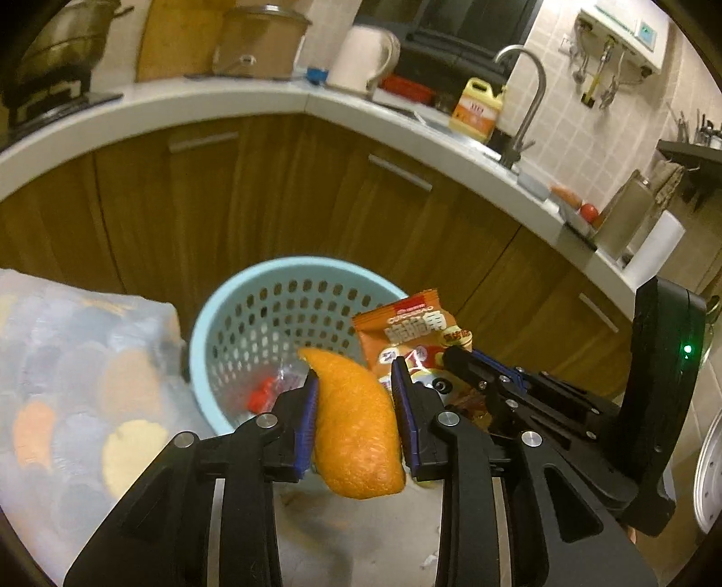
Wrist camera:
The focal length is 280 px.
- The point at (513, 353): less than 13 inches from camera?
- nope
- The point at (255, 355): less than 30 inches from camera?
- yep
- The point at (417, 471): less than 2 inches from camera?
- nope
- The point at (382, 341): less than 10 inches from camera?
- yep
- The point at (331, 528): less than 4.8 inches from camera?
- nope
